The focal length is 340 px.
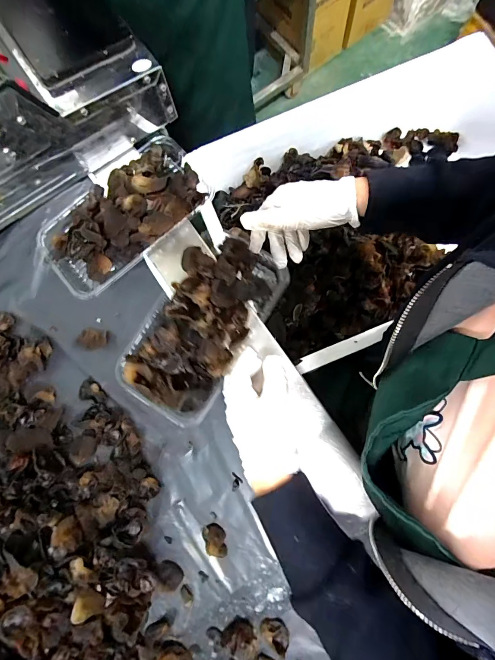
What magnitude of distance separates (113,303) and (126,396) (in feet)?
0.425

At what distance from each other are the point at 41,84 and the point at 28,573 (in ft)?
1.845

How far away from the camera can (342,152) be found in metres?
0.656

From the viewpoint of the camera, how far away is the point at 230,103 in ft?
2.234

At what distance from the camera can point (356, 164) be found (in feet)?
2.056

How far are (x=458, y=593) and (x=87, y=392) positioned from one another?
0.416m

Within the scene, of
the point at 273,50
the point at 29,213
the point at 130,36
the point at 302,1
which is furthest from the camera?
the point at 273,50

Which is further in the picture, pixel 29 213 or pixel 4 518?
pixel 29 213

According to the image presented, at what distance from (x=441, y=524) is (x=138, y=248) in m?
0.441

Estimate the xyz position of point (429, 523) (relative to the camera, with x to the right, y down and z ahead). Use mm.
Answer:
(127, 136, 242)

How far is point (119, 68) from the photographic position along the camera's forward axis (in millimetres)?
440

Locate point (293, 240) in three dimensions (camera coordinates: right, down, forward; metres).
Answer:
(0.062, -0.122, 0.469)

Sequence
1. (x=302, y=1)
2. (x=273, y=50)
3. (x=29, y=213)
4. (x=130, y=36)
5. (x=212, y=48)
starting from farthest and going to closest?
(x=273, y=50) > (x=302, y=1) > (x=212, y=48) > (x=29, y=213) > (x=130, y=36)

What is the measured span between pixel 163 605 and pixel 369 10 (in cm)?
195.5

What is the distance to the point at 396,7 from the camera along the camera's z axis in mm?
1345

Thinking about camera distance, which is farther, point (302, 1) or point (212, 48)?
point (302, 1)

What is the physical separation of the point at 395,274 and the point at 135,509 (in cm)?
55.1

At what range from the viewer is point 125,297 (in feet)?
1.561

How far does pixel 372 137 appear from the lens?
703 mm

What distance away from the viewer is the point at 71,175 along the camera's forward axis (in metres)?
0.486

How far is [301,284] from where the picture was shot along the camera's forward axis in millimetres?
559

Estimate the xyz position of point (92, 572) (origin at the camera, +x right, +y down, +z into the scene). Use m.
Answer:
(-0.172, 0.269, 0.382)
